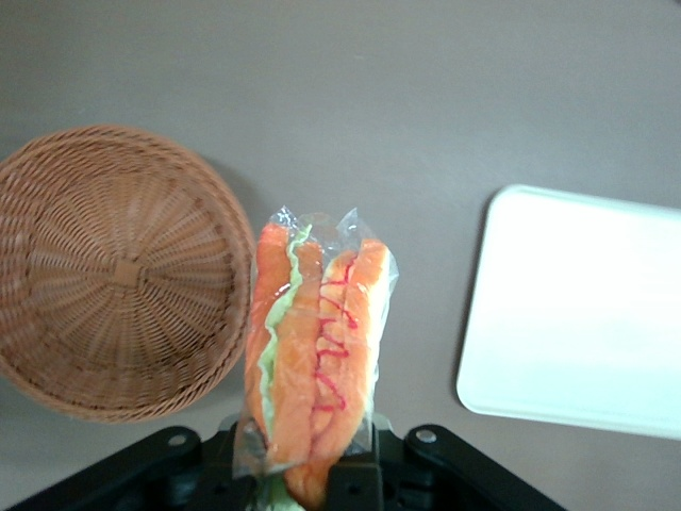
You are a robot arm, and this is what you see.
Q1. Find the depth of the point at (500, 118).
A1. 45.5 centimeters.

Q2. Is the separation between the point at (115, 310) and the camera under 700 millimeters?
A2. Yes.

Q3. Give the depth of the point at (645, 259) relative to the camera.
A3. 47.8 centimeters.

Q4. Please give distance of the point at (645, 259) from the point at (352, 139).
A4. 36.7 centimeters.

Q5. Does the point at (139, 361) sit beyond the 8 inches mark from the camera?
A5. Yes.

